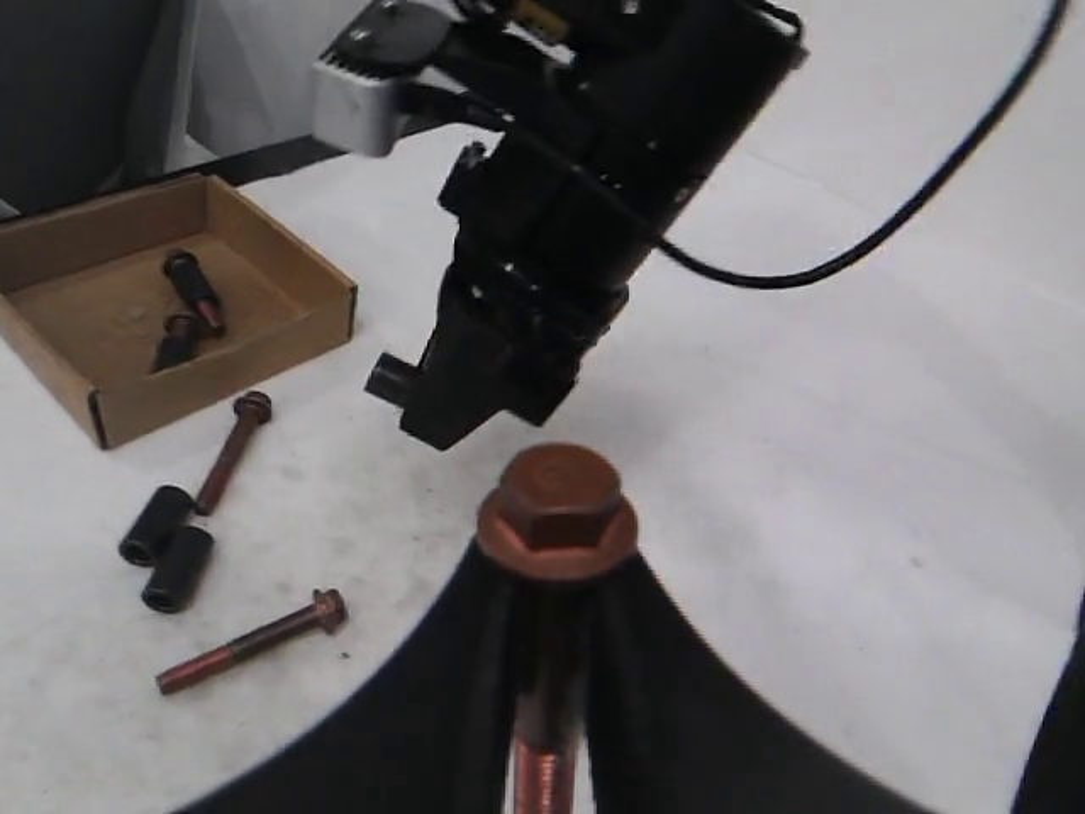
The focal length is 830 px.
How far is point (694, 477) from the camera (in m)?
0.459
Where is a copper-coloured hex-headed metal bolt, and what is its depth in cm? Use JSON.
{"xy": [255, 406], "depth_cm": 42.9}
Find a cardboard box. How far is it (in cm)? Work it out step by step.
Location: (89, 295)
Opposite edges: (19, 354), (289, 234)
Apparent size = √((289 − 19)² + (354 − 234)²) = 295 px
Actual size ≈ 15.4 cm
Depth = focal length × actual size / apparent size = 830 × 15.4 / 295 = 43.3 cm
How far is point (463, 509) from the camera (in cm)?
41.3
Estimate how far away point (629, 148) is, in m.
0.240
